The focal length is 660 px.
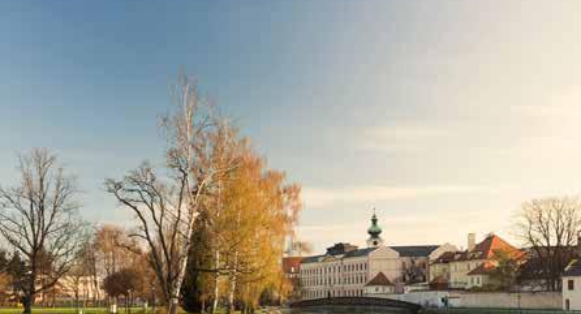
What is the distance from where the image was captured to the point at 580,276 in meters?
59.0

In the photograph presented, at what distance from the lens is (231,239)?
3713 cm

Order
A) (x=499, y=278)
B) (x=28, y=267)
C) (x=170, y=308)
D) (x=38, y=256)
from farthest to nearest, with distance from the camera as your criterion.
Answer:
(x=499, y=278) > (x=28, y=267) > (x=38, y=256) > (x=170, y=308)

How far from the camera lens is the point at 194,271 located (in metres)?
43.8

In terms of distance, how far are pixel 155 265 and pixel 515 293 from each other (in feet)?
144

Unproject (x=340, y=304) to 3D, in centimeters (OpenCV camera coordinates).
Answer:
(583, 1732, 7694)

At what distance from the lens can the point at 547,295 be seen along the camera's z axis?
64.5 metres

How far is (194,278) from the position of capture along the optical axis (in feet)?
147

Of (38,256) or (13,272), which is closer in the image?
(38,256)

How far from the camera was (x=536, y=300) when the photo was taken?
6605 cm

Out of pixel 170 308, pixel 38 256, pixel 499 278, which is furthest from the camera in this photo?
pixel 499 278

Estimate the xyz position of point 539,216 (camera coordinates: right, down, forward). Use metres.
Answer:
(28.11, 6.89, 76.15)

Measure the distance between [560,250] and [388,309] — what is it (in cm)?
2019

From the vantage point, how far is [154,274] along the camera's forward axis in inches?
2204

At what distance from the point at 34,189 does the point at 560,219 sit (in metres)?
56.5

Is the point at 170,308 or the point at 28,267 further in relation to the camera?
the point at 28,267

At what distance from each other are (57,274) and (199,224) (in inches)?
675

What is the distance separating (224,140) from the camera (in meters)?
38.9

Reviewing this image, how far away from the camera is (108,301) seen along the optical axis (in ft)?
232

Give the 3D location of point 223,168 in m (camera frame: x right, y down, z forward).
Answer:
(-3.81, 0.68, 37.01)

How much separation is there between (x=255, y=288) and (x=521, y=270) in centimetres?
4858

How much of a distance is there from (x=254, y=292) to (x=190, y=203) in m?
9.80
